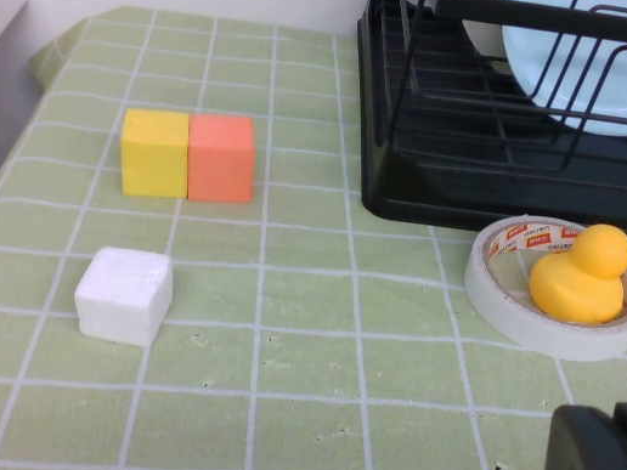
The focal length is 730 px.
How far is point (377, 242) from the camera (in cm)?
43.5
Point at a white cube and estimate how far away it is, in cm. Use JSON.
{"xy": [124, 294], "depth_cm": 33.4}
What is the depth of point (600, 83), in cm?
44.0
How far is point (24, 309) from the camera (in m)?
0.36
